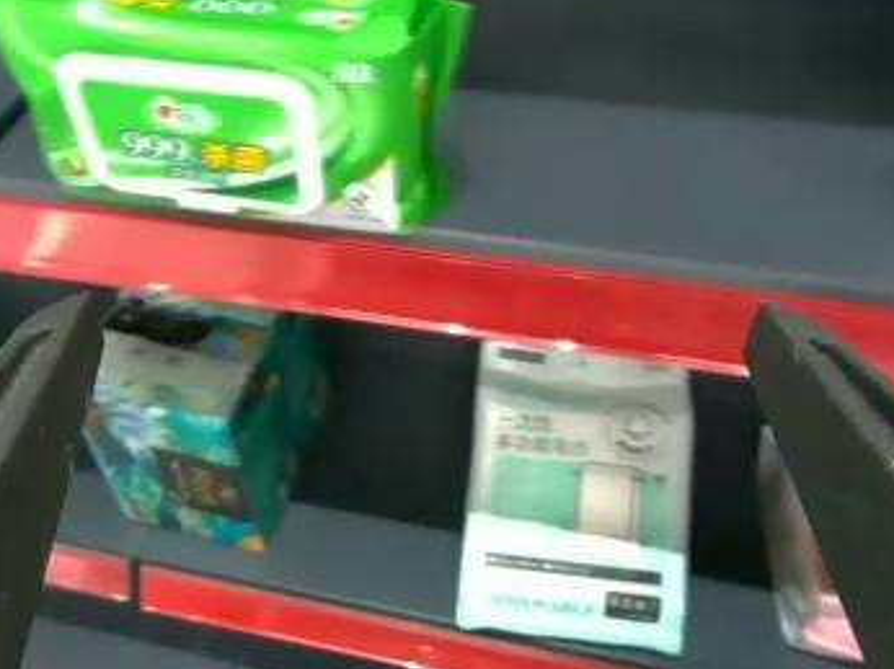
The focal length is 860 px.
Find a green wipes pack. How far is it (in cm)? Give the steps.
Position in the image: (213, 83)
Endpoints: (17, 81), (443, 101)
Apparent size = √((443 - 17)² + (101 - 81)²) = 426 px
Actual size ≈ 17.8 cm
Distance from the camera = focal length · actual size / apparent size = 860 · 17.8 / 426 = 35.9 cm
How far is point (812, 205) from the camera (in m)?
0.399
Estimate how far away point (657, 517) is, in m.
0.636
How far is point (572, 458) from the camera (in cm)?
64.7
